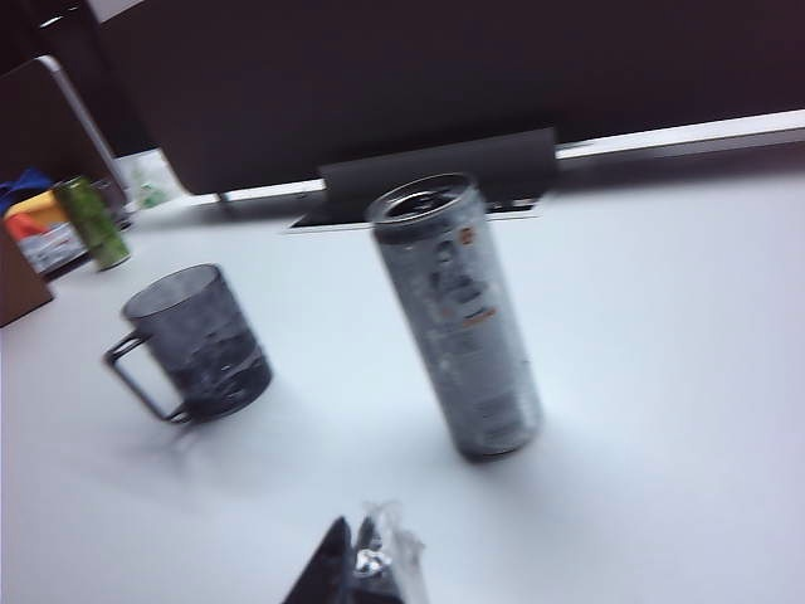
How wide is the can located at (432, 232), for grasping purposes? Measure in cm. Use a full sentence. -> To grasp the can located at (432, 232), the gripper must open about 5.0 centimetres.
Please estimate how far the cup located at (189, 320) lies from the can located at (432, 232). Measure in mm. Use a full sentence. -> In the real scene, the cup located at (189, 320) and the can located at (432, 232) are separated by 228 millimetres, point to point.
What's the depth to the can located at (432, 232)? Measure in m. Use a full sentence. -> From where the picture was taken, the can located at (432, 232) is about 0.251 metres away.
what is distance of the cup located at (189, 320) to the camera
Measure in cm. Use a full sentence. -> The range from the camera to the cup located at (189, 320) is 40.2 centimetres.
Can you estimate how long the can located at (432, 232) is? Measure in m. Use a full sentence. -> End to end, the can located at (432, 232) spans about 0.152 metres.
